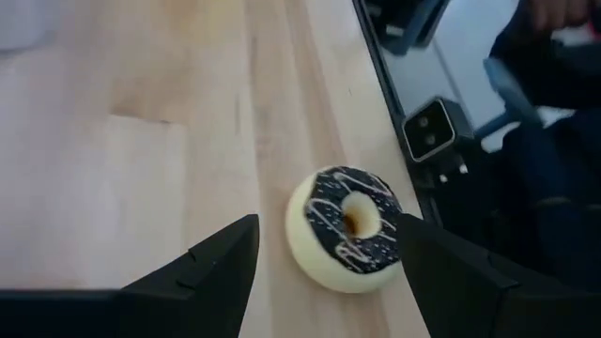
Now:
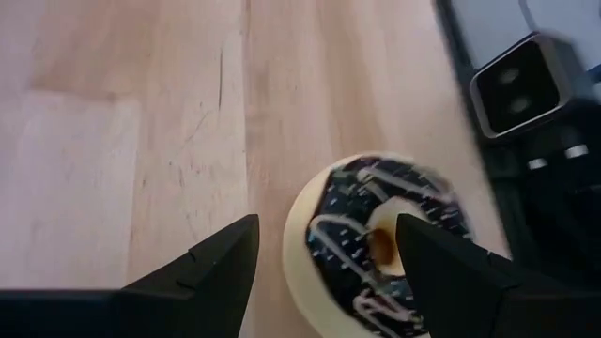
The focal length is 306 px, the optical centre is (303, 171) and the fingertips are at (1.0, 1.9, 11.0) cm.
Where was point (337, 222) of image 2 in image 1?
[324, 202]
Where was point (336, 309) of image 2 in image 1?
[325, 253]
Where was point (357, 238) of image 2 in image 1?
[336, 212]
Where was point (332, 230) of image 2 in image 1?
[321, 208]
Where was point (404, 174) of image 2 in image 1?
[361, 177]
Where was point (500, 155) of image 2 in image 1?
[422, 173]
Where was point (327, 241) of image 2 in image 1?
[318, 213]
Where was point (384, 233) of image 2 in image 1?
[349, 218]
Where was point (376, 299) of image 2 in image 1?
[348, 248]
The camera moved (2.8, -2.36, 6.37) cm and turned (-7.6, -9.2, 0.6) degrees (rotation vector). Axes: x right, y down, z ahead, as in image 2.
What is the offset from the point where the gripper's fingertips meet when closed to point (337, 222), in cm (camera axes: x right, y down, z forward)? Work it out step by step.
Same point in image 1: (324, 202)
Lens distortion: small
Corrected for the turn = (324, 202) rotated by (7.6, 9.2, -0.6) degrees = (374, 161)
Disparity in y = 161 - 222 = -61 px
Pixels from centre = 161 - 171 = -10 px
Depth = (focal length * move down - pixels from centre * move ahead) / disparity = (306 * (-2.36) - (-10) * 6.37) / (-61) = (-722.16 - (-63.7)) / (-61) = -658.46 / (-61) = 10.8 cm
Right of the camera = (x - centre x) * depth / focal length = (337 - 303) * 10.8 / 306 = 1.2 cm
Down from the camera = (y - centre y) * depth / focal length = (222 - 171) * 10.8 / 306 = 1.8 cm
Offset = (right, down, depth) - fingertips = (1.2, 1.8, 10.8) - (1.0, 1.9, 11.0) = (0.2, -0.1, -0.2) cm
Is that point where the fingertips would close? yes
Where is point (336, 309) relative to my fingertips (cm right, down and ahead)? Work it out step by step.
Same point in image 1: (325, 253)
Lens distortion: small
Corrected for the turn = (325, 253) rotated by (7.6, 9.2, -0.6) degrees = (375, 212)
Disparity in y = 212 - 309 = -97 px
Pixels from centre = 212 - 171 = 41 px
Depth = (focal length * move down - pixels from centre * move ahead) / disparity = (306 * (-2.36) - 41 * 6.37) / (-97) = (-722.16 - 261.17) / (-97) = -983.33 / (-97) = 10.1 cm
Right of the camera = (x - centre x) * depth / focal length = (336 - 303) * 10.1 / 306 = 1.1 cm
Down from the camera = (y - centre y) * depth / focal length = (309 - 171) * 10.1 / 306 = 4.6 cm
Offset = (right, down, depth) - fingertips = (1.1, 4.6, 10.1) - (1.0, 1.9, 11.0) = (0.1, 2.7, -0.9) cm
Is that point where the fingertips would close? no
